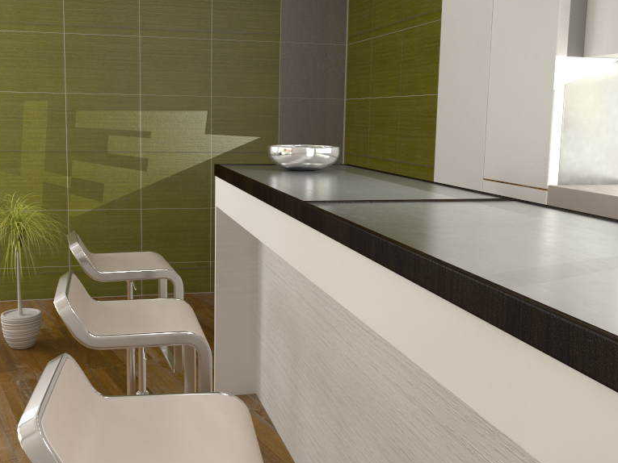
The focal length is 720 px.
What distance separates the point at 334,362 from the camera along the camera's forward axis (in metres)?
2.36

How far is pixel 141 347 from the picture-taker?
79.8 inches

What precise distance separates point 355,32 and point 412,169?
1.44m

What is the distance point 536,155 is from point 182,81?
2868 millimetres

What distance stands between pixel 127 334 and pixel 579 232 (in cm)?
122

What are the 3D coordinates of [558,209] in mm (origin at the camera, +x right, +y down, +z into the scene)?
(654, -59, 1918)

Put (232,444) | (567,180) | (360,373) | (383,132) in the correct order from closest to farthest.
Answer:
(232,444) < (360,373) < (567,180) < (383,132)

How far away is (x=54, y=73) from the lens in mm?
4936

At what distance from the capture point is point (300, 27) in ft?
17.7

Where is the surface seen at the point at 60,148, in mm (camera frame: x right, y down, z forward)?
(-1773, -592, 5027)

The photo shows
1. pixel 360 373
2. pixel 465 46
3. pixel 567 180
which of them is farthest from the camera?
pixel 465 46

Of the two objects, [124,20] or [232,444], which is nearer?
[232,444]

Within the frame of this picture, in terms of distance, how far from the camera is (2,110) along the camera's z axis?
16.0ft

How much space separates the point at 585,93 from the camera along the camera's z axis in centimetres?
313

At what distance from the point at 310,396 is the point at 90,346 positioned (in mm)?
932

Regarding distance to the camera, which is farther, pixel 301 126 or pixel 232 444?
pixel 301 126

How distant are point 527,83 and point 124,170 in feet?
9.95

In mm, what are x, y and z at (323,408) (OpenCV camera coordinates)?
(49, 608, 2481)

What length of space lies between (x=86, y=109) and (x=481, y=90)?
112 inches

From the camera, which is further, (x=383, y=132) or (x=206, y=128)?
(x=206, y=128)

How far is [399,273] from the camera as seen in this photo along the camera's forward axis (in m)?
1.31

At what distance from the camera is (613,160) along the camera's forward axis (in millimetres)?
3221

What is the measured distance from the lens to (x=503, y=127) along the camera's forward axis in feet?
11.3
